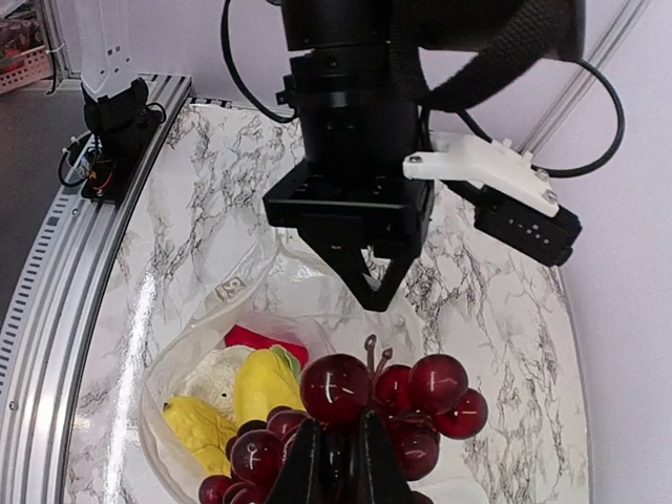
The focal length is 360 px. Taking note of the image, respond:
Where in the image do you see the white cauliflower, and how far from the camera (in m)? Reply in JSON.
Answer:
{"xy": [215, 380], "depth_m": 0.277}

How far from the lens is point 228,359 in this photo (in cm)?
28.6

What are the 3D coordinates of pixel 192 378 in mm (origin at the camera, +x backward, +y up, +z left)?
(-276, -108, 113)

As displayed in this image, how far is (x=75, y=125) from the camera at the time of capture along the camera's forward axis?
0.505 m

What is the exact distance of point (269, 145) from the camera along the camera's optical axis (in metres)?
0.562

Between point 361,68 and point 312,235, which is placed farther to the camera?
point 312,235

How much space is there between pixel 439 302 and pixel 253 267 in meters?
0.253

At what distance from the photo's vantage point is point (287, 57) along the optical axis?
587mm

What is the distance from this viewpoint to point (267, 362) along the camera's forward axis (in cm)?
24.7

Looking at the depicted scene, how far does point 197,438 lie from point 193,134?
18.79 inches

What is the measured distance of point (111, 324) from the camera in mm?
368

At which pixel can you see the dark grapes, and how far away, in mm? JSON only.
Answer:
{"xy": [391, 397], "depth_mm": 109}

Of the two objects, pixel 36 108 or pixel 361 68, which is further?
pixel 36 108

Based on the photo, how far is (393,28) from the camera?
10.8cm

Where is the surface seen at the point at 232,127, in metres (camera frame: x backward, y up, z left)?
(-0.569, 0.204, 0.159)

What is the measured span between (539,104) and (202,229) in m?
0.683

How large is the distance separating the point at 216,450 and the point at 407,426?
16.8cm

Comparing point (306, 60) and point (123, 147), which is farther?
point (123, 147)

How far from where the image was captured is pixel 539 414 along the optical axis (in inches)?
16.51
